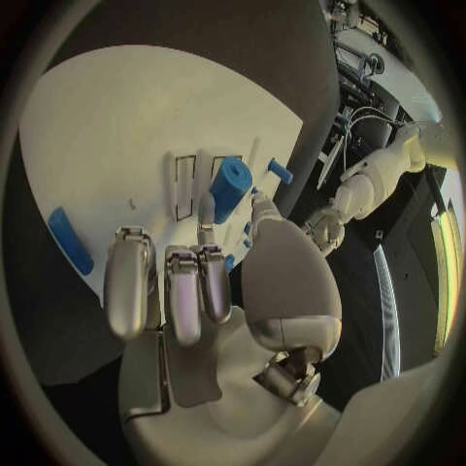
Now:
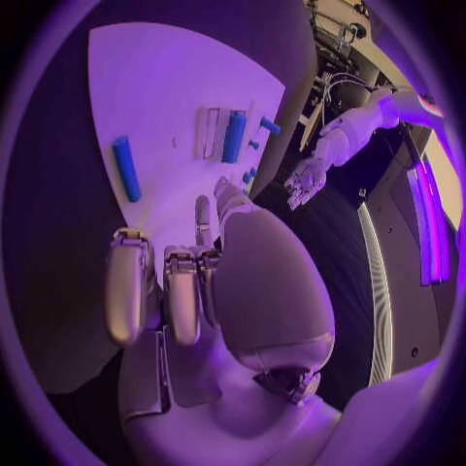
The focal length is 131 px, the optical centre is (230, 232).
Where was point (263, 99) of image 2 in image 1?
[273, 137]
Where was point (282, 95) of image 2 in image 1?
[299, 132]
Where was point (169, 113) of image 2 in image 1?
[117, 169]
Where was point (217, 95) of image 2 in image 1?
[197, 134]
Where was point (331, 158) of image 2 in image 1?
[352, 211]
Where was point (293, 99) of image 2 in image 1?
[312, 137]
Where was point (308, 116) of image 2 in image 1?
[327, 153]
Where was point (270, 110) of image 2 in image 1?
[282, 150]
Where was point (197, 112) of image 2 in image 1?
[163, 161]
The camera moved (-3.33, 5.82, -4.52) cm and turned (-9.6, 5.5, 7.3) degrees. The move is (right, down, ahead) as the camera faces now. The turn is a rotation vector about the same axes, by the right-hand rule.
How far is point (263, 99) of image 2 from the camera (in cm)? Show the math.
In image 1: (273, 137)
Lens distortion: too large to triangulate
Depth ~ 21.4 cm
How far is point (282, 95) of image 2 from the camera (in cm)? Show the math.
In image 1: (299, 132)
Lens distortion: too large to triangulate
Depth ~ 27.0 cm
